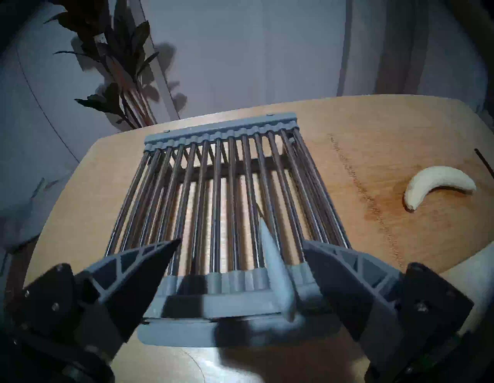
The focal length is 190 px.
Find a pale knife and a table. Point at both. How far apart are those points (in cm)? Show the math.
Pale knife: pixel (275, 272), depth ≈ 9.9 cm
Table: pixel (88, 186), depth ≈ 35.1 cm
Offset in the image plane ≈ 34.0 cm
Depth offset = 35.1 − 9.9 = 25.2 cm
Distance = √(offset in the image plane² + depth offset²) = √(34.0² + 25.2²) = 42.3 cm
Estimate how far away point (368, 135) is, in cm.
30.8
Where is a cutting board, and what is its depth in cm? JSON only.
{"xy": [374, 161], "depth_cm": 26.7}
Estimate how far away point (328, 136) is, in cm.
31.8
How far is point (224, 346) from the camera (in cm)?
16.3
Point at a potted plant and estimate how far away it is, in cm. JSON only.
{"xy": [118, 67], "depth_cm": 100.2}
